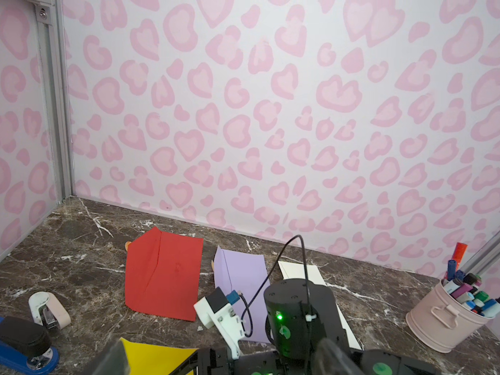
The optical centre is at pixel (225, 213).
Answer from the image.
(1) In the camera frame (x forward, y right, z down), what are the coordinates of the blue stapler if the origin is placed at the point where the gripper's fingertips meet? Use mm.
Solution: (195, -252, 90)
